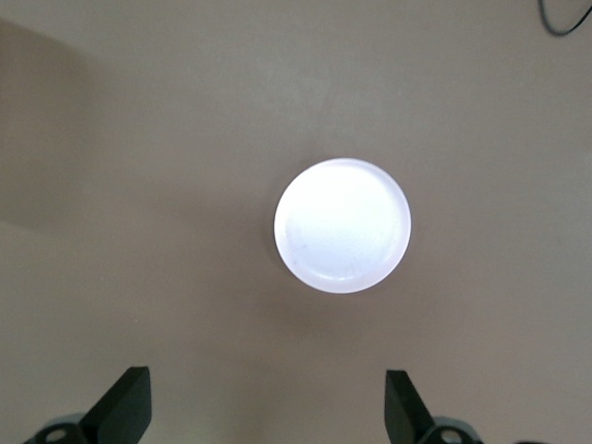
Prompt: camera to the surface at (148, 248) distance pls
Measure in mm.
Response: 575 mm

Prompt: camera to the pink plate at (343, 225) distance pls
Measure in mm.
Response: 560 mm

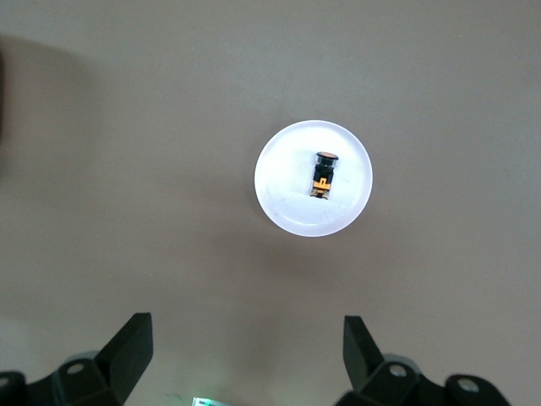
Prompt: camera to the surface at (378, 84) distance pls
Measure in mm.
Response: 499 mm

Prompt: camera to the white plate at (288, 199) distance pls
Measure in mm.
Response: 539 mm

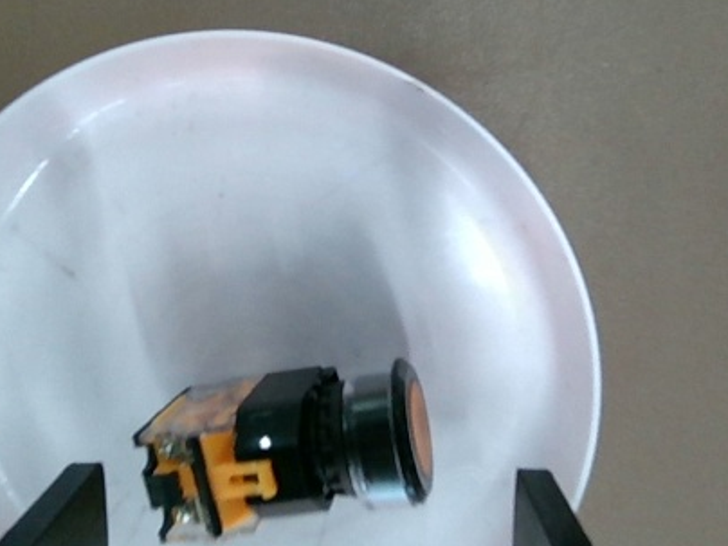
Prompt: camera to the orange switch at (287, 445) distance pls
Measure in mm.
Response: 162 mm

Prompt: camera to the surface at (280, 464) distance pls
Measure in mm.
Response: 162 mm

